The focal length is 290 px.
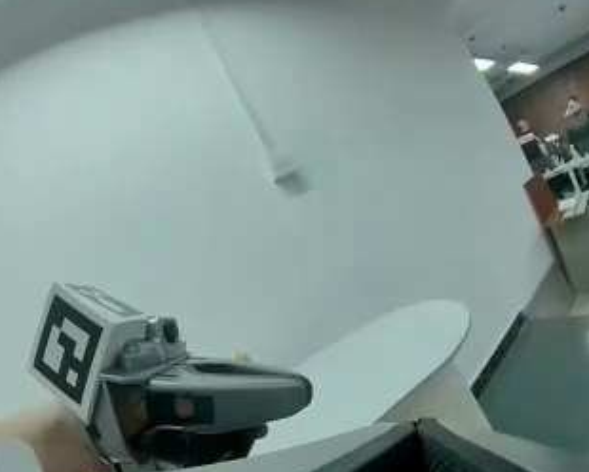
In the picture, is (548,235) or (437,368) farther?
(548,235)

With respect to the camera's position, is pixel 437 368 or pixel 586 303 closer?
pixel 437 368

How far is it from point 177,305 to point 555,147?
4886 mm

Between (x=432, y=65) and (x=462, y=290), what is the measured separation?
1527 mm

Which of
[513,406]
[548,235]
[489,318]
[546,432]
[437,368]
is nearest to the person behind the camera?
[437,368]

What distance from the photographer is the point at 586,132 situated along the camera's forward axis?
8.090ft

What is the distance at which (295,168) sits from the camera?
1.114 m

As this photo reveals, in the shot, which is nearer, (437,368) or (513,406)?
(437,368)

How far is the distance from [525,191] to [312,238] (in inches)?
70.26

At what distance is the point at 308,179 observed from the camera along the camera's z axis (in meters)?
1.150

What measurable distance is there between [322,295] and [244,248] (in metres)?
0.312

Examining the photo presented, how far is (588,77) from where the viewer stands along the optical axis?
9.919ft

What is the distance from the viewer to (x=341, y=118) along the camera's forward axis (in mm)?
1291

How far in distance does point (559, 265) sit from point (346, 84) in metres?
2.028

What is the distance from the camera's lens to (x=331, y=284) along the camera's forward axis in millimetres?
1051

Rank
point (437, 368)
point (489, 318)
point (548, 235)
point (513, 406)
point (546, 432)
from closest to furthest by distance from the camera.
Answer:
point (437, 368) → point (546, 432) → point (513, 406) → point (489, 318) → point (548, 235)

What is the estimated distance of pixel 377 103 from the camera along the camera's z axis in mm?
1395

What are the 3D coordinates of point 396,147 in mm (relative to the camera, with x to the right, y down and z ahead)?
(471, -450, 1352)

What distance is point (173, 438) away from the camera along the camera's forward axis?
0.200m

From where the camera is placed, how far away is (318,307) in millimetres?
1011

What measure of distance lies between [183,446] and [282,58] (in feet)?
4.747

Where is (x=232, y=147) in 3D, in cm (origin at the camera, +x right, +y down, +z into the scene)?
(-23.0, -31.6, 110.0)

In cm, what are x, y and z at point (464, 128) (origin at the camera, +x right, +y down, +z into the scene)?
(103.3, -74.7, 161.2)
